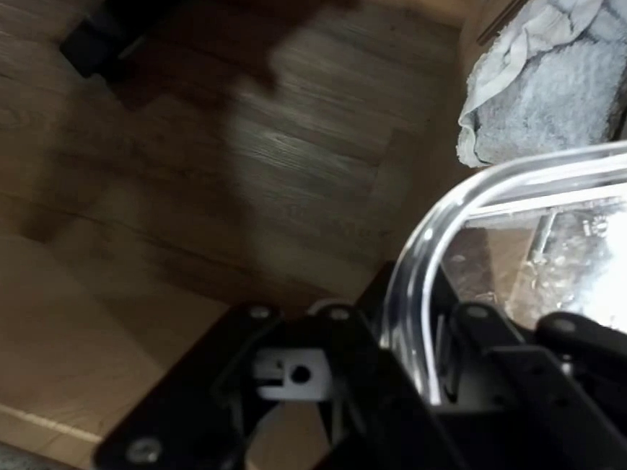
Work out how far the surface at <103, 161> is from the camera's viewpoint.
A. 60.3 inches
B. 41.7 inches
B
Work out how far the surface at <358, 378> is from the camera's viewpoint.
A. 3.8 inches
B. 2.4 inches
A
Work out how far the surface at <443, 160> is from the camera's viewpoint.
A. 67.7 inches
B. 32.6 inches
B
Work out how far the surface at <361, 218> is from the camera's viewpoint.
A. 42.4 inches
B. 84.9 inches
A
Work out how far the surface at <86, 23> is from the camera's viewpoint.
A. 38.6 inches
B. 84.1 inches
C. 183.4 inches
A
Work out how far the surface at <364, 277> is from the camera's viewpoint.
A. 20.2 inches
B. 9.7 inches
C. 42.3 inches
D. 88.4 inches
C
